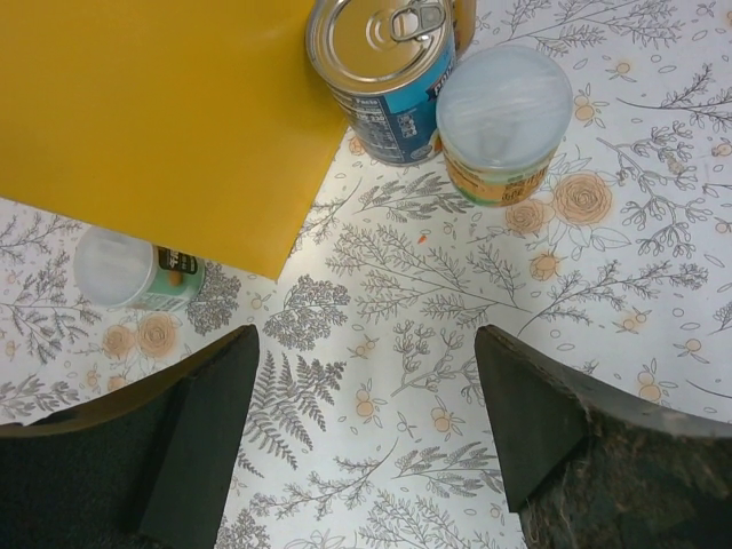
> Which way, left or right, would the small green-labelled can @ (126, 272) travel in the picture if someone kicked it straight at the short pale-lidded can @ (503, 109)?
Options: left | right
right
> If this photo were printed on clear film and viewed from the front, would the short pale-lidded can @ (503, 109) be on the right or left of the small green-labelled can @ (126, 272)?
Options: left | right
right
